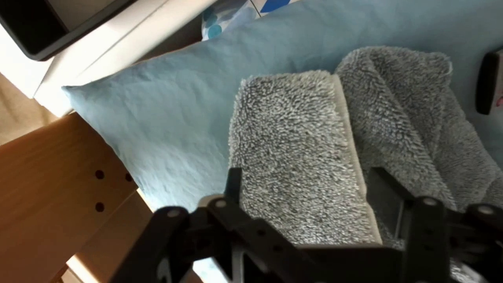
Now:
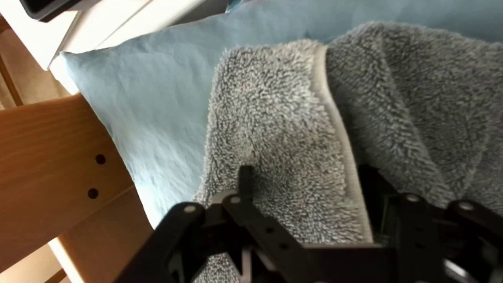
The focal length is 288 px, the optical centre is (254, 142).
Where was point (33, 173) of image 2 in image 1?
[45, 200]
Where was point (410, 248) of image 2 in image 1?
on the gripper
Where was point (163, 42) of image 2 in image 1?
[163, 70]
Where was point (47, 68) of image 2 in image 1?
[32, 97]
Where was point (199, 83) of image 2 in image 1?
[203, 103]
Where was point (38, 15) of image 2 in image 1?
[38, 56]
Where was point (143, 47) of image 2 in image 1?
[144, 76]
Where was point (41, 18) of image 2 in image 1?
[41, 58]
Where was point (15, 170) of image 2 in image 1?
[28, 200]
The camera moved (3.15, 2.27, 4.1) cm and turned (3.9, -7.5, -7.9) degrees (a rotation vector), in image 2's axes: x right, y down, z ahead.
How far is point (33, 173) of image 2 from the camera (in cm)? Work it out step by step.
In image 1: (45, 200)
Lens distortion: small
With the camera's turn undone = (45, 200) rotated by (-3.9, 7.5, 7.9) degrees = (89, 190)
Parallax in x = 89 - 33 = 56 px
Pixels from centre = 89 - 254 = -165 px
Depth = (focal length · move right - pixels from centre · move ahead) / parallax = (288 · 3.15 - (-165) · 4.1) / 56 = (907.2 - (-676.5)) / 56 = 1583.7 / 56 = 28.3 cm
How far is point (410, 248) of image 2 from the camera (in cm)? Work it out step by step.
In image 1: it moves with the camera, so can't triangulate
Depth by eye ≈ 8.6 cm
